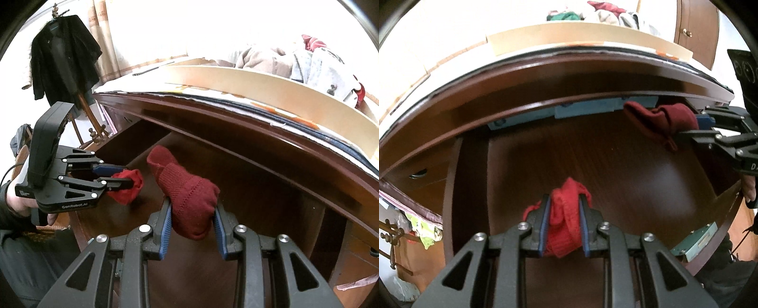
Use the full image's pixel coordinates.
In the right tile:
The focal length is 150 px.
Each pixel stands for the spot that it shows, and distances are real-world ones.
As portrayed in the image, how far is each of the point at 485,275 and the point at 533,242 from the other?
0.102ft

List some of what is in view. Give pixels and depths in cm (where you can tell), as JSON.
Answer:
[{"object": "dark red underwear", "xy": [663, 120]}, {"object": "bright red underwear", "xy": [564, 220], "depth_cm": 9.9}, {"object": "open brown drawer", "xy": [616, 171]}]

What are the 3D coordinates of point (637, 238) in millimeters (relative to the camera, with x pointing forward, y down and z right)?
(64, 42, 40)

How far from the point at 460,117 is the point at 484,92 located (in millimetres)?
32

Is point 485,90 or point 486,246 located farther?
point 485,90

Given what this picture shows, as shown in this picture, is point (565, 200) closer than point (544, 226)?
No

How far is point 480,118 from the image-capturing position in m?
0.102

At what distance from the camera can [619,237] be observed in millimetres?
60

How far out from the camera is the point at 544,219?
3.30 inches

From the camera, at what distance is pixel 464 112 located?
91 millimetres

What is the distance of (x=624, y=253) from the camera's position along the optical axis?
0.160ft

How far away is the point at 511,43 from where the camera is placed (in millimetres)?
94

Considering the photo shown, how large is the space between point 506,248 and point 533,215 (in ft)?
0.125

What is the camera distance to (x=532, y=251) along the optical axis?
59mm

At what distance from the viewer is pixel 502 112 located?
104 millimetres

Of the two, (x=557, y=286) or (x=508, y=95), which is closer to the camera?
(x=508, y=95)

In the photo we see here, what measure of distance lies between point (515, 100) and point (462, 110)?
0.045 meters

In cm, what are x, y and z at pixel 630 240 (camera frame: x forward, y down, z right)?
(6.3, 4.2, 3.5)
